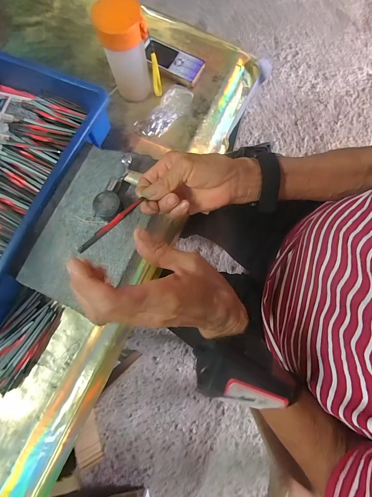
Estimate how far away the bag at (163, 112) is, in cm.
44.7
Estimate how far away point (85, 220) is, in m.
0.343
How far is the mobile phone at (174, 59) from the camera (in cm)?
47.2
